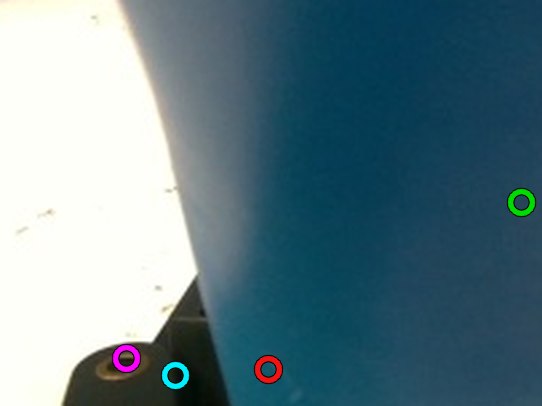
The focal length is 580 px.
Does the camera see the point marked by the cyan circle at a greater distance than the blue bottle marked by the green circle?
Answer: Yes
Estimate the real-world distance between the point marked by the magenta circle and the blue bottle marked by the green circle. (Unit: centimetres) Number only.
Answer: 5.9
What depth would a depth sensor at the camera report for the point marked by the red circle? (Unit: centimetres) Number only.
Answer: 6.2
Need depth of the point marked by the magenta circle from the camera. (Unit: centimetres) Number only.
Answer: 8.0
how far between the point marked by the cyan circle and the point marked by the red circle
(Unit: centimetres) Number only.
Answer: 2.0
